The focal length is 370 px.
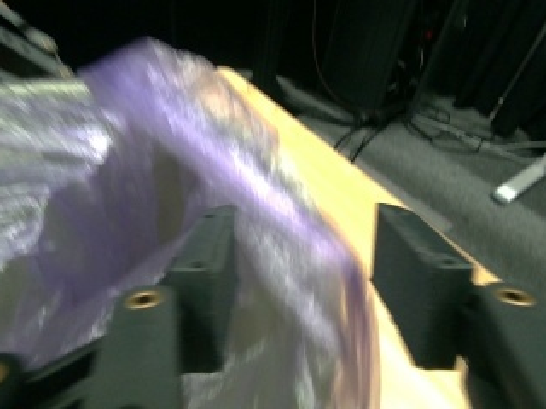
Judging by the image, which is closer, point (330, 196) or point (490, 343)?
point (490, 343)

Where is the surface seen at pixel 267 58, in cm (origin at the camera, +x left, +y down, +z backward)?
(2.4, -60.6, -154.0)

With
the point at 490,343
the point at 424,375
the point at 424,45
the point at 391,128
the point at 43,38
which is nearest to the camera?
the point at 490,343

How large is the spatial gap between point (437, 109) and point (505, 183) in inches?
22.95

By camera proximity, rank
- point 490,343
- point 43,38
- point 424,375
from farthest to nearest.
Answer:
point 424,375, point 43,38, point 490,343

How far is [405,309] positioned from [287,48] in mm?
1712

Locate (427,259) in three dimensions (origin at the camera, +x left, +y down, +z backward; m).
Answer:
(-0.031, 0.011, -0.075)

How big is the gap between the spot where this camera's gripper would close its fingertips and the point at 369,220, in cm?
32.6

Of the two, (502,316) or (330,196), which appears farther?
(330,196)

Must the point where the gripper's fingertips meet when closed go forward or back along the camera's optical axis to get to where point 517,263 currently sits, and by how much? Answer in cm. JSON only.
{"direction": "forward", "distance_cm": 116.1}

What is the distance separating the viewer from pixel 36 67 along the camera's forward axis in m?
0.225

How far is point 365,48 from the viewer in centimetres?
149.1

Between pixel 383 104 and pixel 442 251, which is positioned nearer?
pixel 442 251

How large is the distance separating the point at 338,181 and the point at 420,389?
0.245 m

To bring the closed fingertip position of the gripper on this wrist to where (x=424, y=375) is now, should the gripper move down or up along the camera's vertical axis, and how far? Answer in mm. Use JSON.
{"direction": "down", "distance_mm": 136}

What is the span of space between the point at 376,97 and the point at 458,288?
1.651 metres

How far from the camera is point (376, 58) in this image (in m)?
1.495

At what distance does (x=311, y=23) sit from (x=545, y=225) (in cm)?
122.4

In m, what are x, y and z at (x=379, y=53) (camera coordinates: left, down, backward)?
(-0.427, -0.604, -1.478)

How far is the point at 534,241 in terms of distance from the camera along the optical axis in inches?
53.35

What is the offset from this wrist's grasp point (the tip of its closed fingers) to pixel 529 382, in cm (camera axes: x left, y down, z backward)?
(-2.4, 1.7, 6.4)

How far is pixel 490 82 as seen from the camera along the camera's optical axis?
1.854 meters

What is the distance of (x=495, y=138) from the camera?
5.895 feet

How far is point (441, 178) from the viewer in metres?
1.555

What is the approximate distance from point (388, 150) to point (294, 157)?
1274mm

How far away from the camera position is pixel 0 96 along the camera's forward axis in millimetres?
188

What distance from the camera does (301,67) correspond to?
1690 mm
